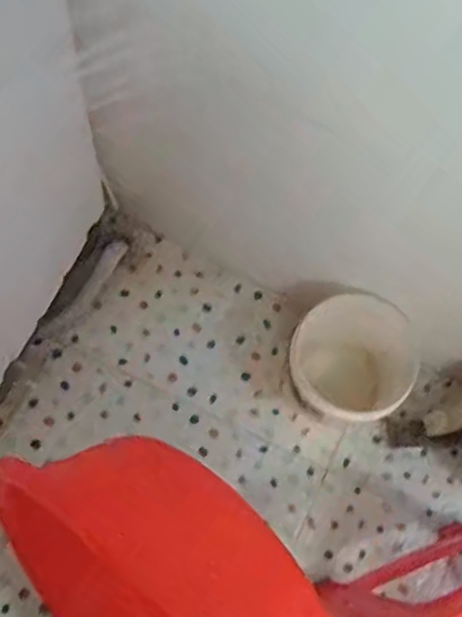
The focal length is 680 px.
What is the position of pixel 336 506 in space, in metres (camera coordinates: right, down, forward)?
(0.210, 0.396, 1.302)

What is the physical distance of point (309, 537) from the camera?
1.278 metres

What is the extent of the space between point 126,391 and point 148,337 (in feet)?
0.388

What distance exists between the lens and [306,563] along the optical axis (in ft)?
4.132

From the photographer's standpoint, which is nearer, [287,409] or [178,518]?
[178,518]

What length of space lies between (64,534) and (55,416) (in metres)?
0.579

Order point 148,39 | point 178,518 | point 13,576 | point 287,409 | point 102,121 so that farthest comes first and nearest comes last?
point 287,409, point 13,576, point 102,121, point 148,39, point 178,518

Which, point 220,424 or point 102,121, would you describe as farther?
point 220,424

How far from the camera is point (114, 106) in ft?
3.327

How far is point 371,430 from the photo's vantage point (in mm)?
1354

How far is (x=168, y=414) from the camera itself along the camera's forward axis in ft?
4.416

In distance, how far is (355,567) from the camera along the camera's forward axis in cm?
126.1

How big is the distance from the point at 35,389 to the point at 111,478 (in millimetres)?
593

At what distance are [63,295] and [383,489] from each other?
0.745m

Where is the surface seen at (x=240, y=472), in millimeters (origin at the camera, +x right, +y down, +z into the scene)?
(20, 326, 1314)

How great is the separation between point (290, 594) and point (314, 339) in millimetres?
610

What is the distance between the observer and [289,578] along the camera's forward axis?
72.0cm

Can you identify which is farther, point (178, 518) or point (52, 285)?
point (52, 285)

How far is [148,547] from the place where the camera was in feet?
2.546

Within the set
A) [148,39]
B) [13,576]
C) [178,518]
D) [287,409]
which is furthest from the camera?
[287,409]

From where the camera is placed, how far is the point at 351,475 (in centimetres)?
132.4

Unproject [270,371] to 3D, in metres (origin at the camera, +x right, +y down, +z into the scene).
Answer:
(0.083, 0.132, 1.380)

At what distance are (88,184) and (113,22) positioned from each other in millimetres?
371
